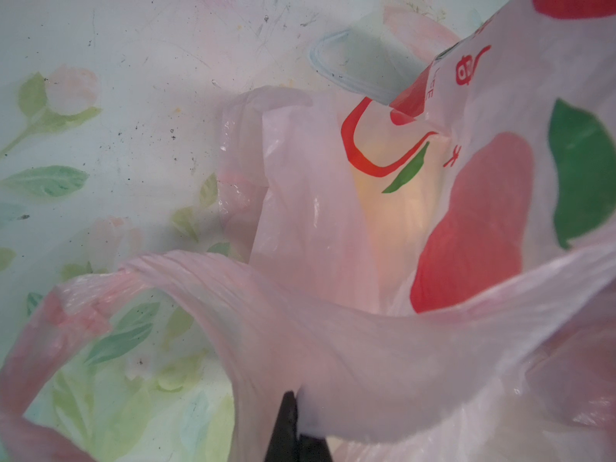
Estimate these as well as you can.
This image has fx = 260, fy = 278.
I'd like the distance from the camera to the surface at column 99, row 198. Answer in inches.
Depth: 7.8 inches.

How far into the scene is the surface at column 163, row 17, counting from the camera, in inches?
About 10.2 inches from the camera.

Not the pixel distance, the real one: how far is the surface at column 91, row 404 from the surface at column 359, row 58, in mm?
About 391 millimetres, straight-line.

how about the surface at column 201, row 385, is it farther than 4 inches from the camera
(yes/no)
Yes.

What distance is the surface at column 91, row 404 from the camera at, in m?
That's 0.162 metres.

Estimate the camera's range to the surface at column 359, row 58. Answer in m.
Its depth is about 0.316 metres.

